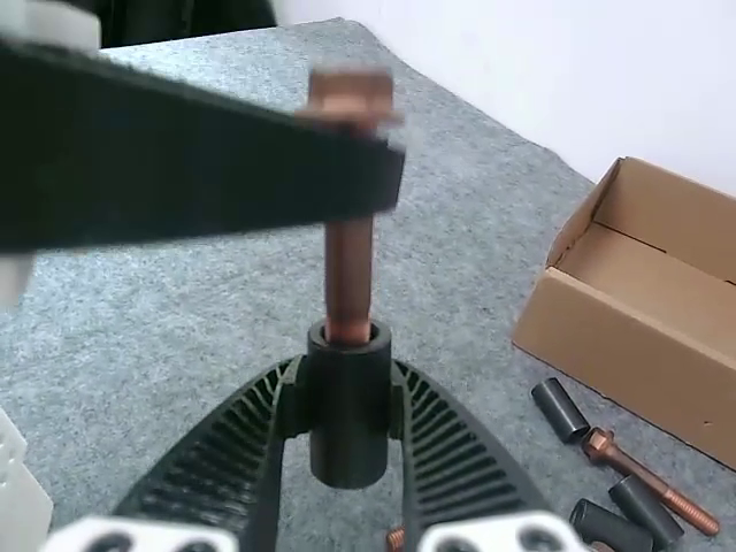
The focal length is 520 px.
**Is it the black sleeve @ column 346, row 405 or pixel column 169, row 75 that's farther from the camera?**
That's pixel column 169, row 75.

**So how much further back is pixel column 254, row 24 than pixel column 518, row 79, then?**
Roughly 22.3 cm.

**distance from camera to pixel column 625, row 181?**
The camera is 42.7 cm from pixel column 625, row 181.

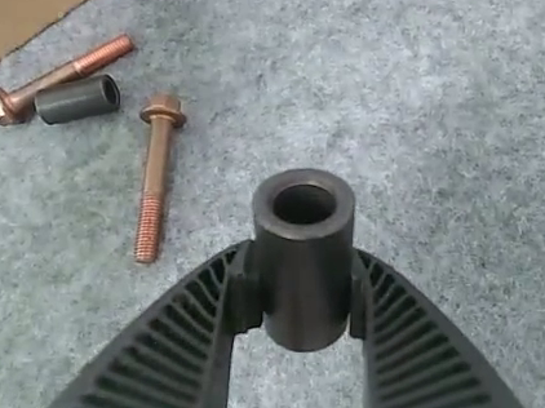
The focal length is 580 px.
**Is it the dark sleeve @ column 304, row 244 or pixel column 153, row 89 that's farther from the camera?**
That's pixel column 153, row 89.

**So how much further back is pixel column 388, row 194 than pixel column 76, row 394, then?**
Roughly 15.4 cm.

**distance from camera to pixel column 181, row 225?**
The camera is 26.1 cm from pixel column 181, row 225.

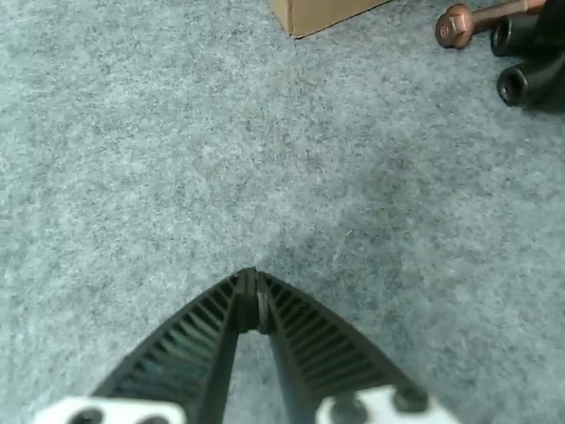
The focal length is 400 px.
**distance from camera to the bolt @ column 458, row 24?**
The camera is 19.4 cm from the bolt @ column 458, row 24.

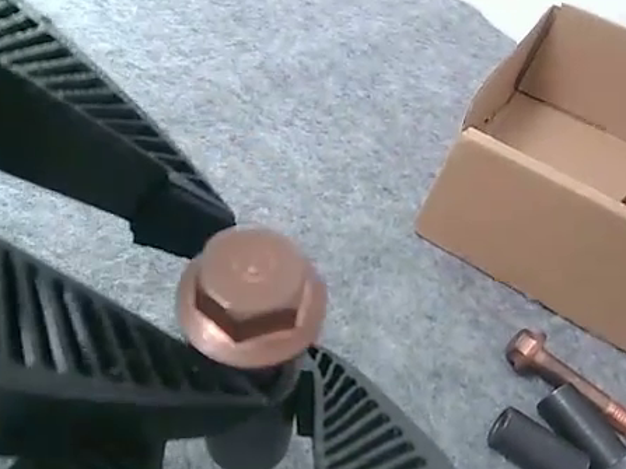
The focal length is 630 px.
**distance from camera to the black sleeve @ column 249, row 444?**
The camera is 12.3 cm from the black sleeve @ column 249, row 444.

